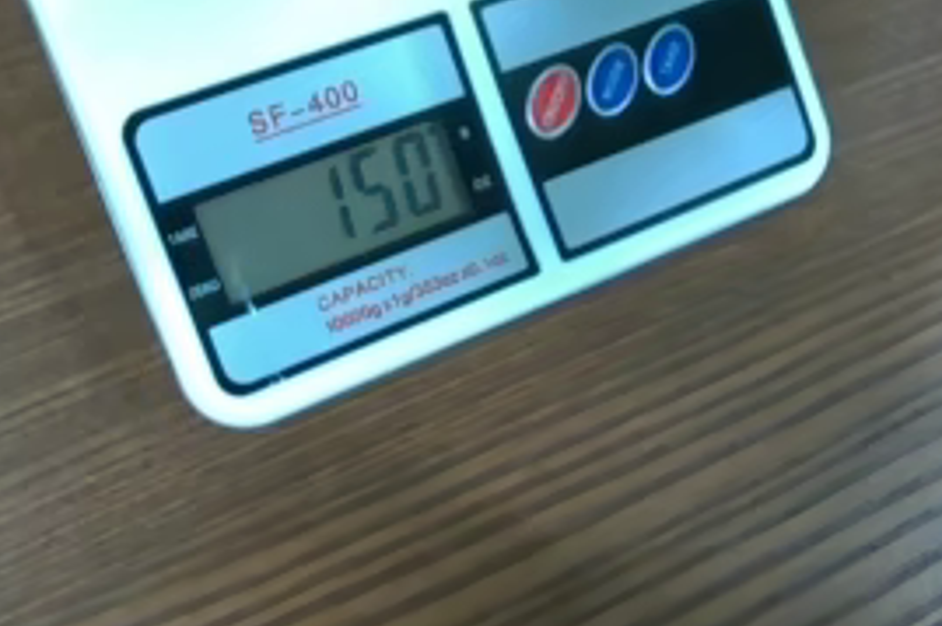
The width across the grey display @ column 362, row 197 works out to 1.9cm.
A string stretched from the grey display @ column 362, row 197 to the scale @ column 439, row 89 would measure 2.7cm.
